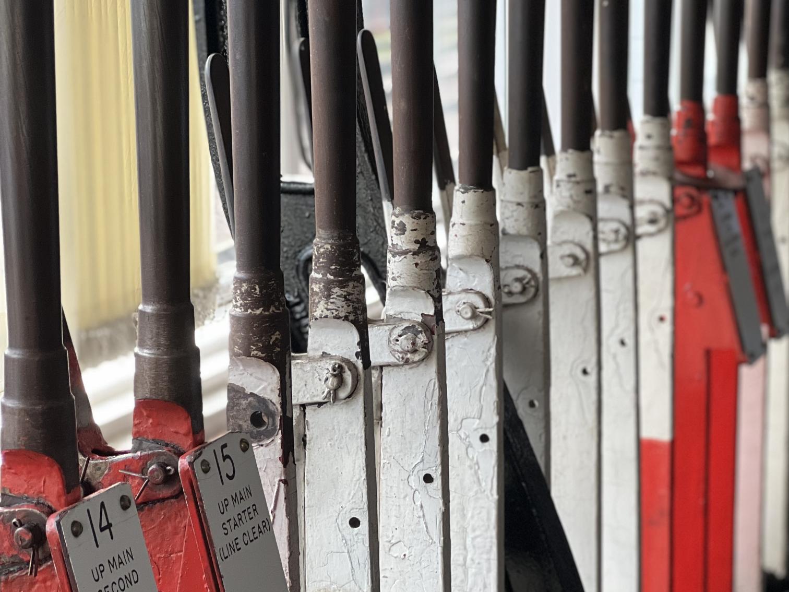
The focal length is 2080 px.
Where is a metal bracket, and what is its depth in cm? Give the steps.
Pixel: (322, 379)
Edges: (292, 380), (358, 377)
Apparent size = sqrt((358 - 292)**2 + (380 - 377)**2) = 66 px
Actual size ~ 5.7 cm
Depth = focal length * actual size / apparent size = 2080 * 5.7 / 66 = 179.6 cm
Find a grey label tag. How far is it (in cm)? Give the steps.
Pixel: (737, 271)
Edges: (720, 190), (755, 359)
Apparent size = sqrt((755 - 720)**2 + (359 - 190)**2) = 173 px
Actual size ~ 20.2 cm
Depth = focal length * actual size / apparent size = 2080 * 20.2 / 173 = 242.9 cm
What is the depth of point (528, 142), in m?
2.069
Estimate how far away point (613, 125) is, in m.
2.244
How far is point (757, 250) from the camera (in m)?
2.503
